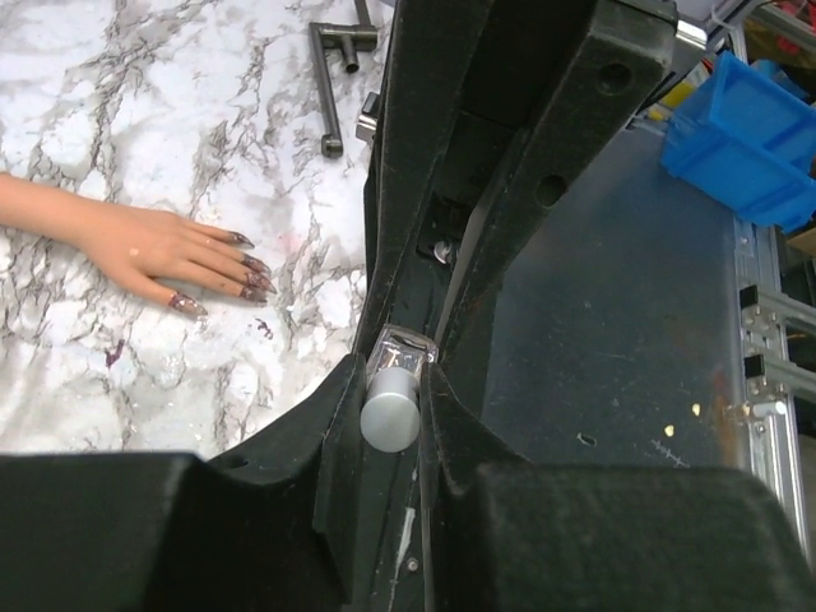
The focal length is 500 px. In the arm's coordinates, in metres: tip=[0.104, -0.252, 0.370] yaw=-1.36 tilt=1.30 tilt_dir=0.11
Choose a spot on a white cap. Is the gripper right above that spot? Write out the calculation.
White cap: pixel (389, 417)
Where the gripper would land: (285, 478)
Gap right in the image: about -0.006 m (measured parallel to the ground, though from here the point appears right of the landing spot)
Gap up in the image: about -0.017 m (measured parallel to the ground, though from here the point appears above the landing spot)
Image right, in the arm's axes = (cos(yaw), sin(yaw)) = (cos(-1.36), sin(-1.36)) = (0.209, -0.978)
Image up, in the arm's axes = (-sin(yaw), cos(yaw)) = (0.978, 0.209)
Move = gap right * image right + gap up * image up = -0.006 * (0.209, -0.978) + (-0.017) * (0.978, 0.209) = (-0.018, 0.002) m
New position = tip + move = (0.104, -0.252) + (-0.018, 0.002) = (0.086, -0.250) m
Length of the move = sqrt((-0.018)^2 + 0.002^2) = 0.018 m
Lined up (within 0.02 m)? 0.018 < 0.02, so yes
